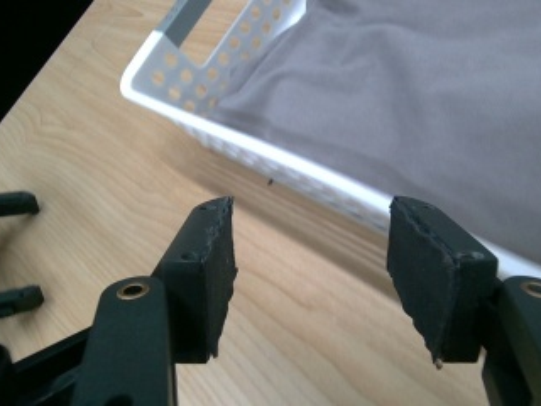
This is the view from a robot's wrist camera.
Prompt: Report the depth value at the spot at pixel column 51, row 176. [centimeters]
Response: About 36.4 cm.

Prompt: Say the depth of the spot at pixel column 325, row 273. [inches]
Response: Approximately 7.8 in.

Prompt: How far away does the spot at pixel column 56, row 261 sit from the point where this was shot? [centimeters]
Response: Close to 30.9 cm.

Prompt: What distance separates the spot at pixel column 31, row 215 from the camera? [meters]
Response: Roughly 0.354 m.

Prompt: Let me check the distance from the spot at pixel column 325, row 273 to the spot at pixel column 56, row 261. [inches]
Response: ~9.3 in

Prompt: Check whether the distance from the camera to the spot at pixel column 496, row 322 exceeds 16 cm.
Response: no

